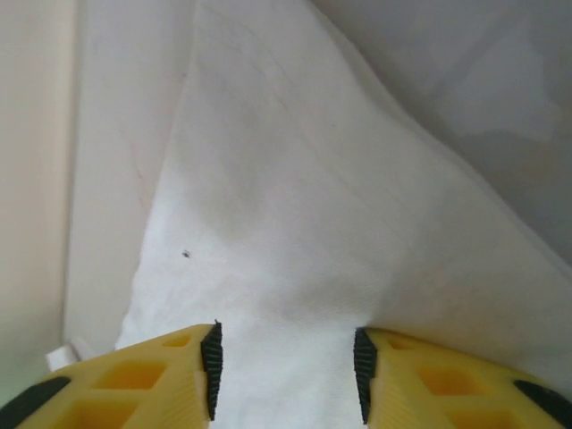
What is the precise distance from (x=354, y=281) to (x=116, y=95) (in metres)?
0.112

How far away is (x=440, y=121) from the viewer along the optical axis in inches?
2.59

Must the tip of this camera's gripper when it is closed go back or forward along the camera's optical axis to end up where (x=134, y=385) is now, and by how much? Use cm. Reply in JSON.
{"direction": "back", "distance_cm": 2.1}

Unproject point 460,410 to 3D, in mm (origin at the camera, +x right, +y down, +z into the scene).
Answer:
(29, 33, 58)

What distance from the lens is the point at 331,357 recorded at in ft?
0.354

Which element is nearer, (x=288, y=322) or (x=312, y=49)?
(x=312, y=49)

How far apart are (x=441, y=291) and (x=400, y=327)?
15mm

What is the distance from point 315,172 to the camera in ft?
0.287

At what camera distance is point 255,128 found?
0.095m

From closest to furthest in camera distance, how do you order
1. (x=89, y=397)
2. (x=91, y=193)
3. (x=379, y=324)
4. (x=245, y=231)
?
(x=89, y=397), (x=379, y=324), (x=245, y=231), (x=91, y=193)

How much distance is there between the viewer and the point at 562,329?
6.5 centimetres

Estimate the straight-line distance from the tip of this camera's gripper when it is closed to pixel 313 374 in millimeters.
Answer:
31

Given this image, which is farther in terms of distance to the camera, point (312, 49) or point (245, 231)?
point (245, 231)

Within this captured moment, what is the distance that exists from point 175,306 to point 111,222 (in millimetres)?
55

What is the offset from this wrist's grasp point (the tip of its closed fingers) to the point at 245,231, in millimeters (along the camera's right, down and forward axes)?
(-14, -28, 19)

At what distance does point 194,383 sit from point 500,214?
0.219 feet

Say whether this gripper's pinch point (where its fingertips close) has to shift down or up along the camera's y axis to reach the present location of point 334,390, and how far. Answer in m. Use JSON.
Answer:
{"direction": "down", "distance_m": 0.023}

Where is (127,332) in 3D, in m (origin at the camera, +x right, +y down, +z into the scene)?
(-0.101, 0.076, 0.225)

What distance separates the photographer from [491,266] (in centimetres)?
7.0

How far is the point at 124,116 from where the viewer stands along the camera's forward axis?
0.443 ft

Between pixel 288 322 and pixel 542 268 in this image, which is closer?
pixel 542 268

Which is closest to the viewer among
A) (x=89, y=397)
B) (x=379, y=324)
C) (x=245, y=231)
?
(x=89, y=397)

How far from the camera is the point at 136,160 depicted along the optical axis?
0.141m

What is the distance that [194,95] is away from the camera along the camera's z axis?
10.6cm

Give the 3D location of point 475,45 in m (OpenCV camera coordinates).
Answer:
(0.032, -0.029, 0.059)

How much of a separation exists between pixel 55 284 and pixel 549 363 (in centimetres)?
36.0
